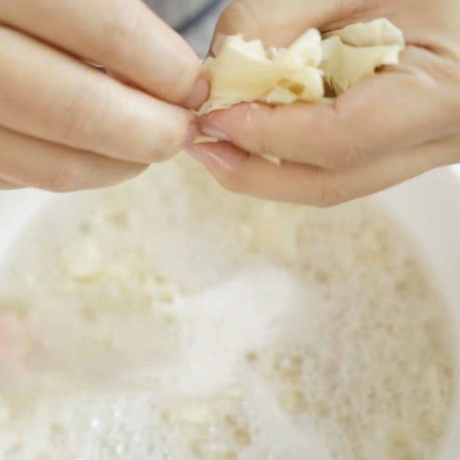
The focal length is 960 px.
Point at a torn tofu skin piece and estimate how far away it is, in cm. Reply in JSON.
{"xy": [299, 65], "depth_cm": 29.9}
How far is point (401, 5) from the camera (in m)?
0.336
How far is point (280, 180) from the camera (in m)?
0.333
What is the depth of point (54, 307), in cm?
44.0
